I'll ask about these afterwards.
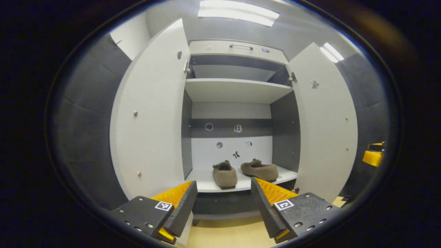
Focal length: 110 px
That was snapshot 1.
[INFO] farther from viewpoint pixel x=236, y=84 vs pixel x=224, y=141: Pixel x=224, y=141.
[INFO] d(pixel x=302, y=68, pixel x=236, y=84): 35.5 centimetres.
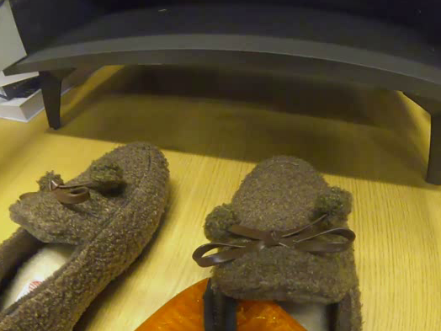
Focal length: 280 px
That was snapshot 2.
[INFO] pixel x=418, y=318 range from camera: 11.5 centimetres.
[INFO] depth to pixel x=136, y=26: 22.5 centimetres.
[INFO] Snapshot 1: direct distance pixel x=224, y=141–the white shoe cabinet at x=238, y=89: 32.0 centimetres.
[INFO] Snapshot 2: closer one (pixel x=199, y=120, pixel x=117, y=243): Pixel x=117, y=243.
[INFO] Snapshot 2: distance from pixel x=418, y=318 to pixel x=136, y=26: 36.8 centimetres.
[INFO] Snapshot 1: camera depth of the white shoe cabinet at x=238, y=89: 48.0 centimetres.
